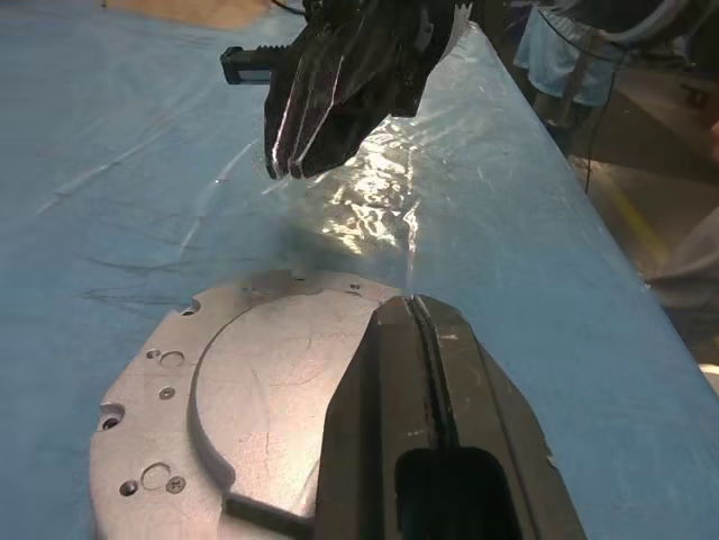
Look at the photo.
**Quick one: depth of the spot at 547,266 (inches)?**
roughly 9.3in

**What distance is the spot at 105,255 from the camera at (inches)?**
roughly 7.3in

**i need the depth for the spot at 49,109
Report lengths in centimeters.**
roughly 28.7cm

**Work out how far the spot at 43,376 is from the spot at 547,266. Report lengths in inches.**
roughly 9.0in

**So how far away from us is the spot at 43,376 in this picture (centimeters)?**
roughly 14.0cm

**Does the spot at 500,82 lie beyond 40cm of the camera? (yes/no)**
yes

